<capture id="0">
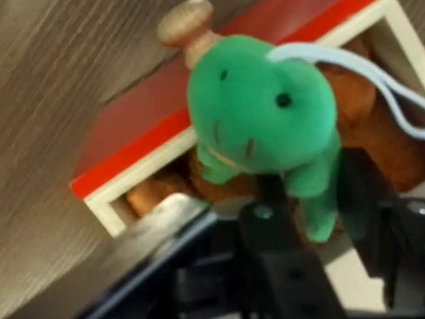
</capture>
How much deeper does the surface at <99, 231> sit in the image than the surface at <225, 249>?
17.3 cm

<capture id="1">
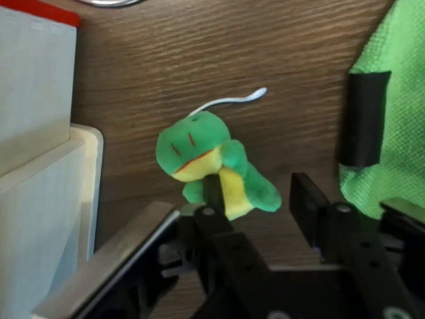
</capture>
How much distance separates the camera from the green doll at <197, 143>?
16.3 cm

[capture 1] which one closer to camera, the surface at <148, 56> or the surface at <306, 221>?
the surface at <306, 221>

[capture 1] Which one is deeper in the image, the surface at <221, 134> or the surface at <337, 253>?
the surface at <221, 134>

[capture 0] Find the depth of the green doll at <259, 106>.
13.9 cm

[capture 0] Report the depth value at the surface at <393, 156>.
19.8 cm

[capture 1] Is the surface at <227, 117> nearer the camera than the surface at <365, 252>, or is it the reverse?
the surface at <365, 252>

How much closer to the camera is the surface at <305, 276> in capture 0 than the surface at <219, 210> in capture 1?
2.8 cm

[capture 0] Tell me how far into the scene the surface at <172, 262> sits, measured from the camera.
10.9 cm

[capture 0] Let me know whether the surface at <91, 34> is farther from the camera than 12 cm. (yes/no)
yes

